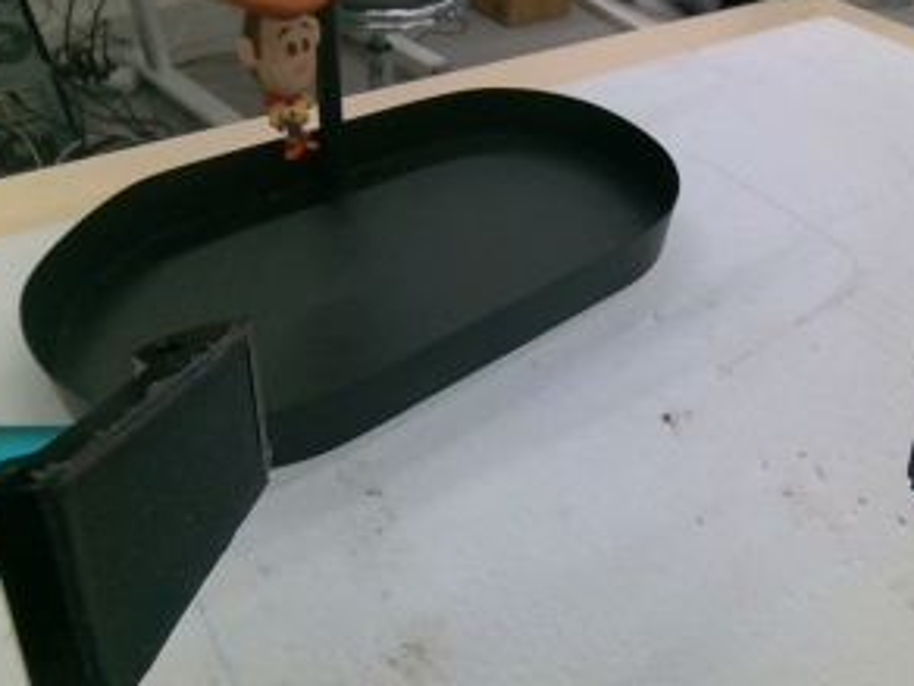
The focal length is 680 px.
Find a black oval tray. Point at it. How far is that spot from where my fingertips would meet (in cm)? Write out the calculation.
Where the fingertips would meet: at (577, 355), depth ≈ 11.4 cm
Black oval tray: at (402, 258), depth ≈ 32.1 cm
Ahead = object depth - fingertip depth = 32.1 - 11.4 = 20.7 cm
Right of the fingertips ≈ -6.5 cm
Down from the fingertips ≈ -3.2 cm
Distance = √(ahead² + right² + down²) = √(20.7² + (-6.5)² + (-3.2)²) = 21.9 cm
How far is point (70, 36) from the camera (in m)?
1.761
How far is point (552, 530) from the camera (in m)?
0.228
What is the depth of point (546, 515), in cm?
23.2
